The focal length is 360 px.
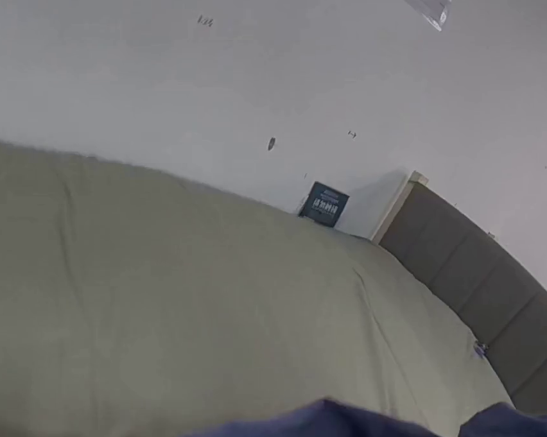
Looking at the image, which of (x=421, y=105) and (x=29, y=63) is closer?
(x=29, y=63)

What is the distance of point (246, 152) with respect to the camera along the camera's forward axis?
1221 mm

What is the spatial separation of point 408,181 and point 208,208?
932 millimetres

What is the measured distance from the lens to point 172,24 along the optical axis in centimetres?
96.0

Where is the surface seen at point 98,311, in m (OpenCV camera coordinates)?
(-0.211, 0.109, 0.396)

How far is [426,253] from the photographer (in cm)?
128.6

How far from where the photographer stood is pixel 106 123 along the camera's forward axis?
988 mm

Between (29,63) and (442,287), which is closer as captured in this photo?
(29,63)

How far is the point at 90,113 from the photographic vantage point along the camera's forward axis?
956mm

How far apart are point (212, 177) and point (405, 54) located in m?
0.87

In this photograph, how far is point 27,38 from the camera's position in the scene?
797 millimetres

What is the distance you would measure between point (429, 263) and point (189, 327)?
104.4 centimetres

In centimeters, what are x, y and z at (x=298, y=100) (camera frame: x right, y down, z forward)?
(9.8, -39.3, 121.8)

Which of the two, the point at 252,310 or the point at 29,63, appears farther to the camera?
the point at 29,63

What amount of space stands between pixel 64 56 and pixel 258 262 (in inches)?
30.18

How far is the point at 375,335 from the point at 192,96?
81.7 cm

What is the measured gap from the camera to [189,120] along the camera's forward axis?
3.599ft

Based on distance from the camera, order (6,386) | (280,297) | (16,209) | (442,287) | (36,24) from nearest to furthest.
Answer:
(6,386), (16,209), (280,297), (36,24), (442,287)

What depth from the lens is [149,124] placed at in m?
1.04

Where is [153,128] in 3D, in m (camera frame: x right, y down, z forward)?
(-0.339, -0.284, 1.056)

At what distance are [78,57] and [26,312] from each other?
828 millimetres

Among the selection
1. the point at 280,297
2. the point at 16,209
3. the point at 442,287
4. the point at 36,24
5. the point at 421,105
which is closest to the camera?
the point at 16,209

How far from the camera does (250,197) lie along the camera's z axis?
130.1cm
